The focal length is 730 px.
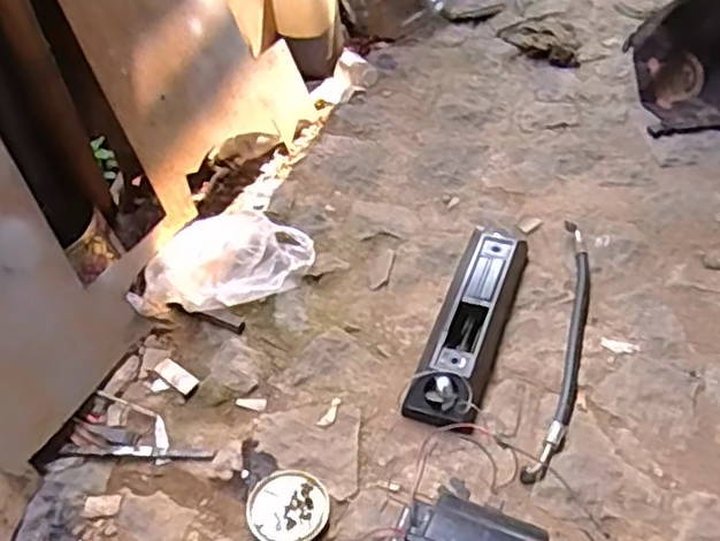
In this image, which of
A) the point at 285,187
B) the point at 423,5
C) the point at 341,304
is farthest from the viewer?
the point at 423,5

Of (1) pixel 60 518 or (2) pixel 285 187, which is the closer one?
(1) pixel 60 518

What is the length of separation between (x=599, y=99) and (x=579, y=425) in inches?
32.87

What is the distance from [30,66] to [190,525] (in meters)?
0.726

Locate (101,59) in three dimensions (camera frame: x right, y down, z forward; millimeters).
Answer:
(-401, -328, 1133)

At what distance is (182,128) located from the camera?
4.249 feet

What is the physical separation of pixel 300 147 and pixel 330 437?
736 mm

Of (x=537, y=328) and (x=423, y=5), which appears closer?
(x=537, y=328)

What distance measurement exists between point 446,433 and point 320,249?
0.432 m

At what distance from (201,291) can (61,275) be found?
23.0 centimetres

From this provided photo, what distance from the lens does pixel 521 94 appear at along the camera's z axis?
1.614 metres

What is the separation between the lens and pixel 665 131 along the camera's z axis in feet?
4.841

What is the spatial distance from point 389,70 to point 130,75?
27.52 inches

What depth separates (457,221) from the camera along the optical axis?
1359 millimetres

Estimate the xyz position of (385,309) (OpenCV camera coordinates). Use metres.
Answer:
(0.043, 0.064, 1.215)

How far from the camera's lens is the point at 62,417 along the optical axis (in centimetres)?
105.0

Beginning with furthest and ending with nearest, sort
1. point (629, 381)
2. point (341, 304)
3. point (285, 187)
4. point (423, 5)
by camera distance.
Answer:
point (423, 5) → point (285, 187) → point (341, 304) → point (629, 381)

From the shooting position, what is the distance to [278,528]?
929mm

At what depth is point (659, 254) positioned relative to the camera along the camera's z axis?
1.269 m

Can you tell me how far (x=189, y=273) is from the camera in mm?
1208

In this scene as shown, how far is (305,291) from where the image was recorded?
48.83 inches

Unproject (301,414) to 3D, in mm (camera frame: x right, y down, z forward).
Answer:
(-85, 212, 1070)

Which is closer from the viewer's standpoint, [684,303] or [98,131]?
[684,303]
